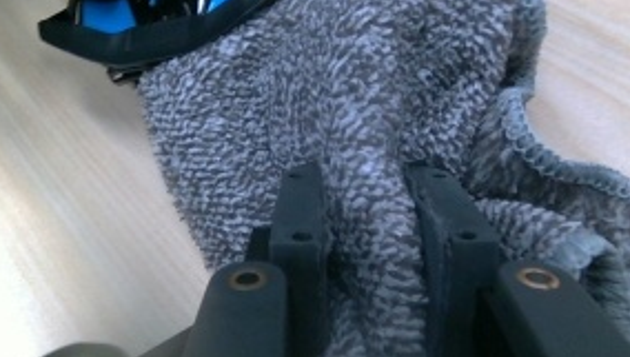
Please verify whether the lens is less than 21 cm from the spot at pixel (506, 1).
yes
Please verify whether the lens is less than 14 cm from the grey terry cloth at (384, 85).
yes
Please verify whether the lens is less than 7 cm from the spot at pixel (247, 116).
no
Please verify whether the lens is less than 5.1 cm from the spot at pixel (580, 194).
no
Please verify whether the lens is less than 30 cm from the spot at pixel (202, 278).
yes
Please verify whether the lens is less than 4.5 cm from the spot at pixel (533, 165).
no
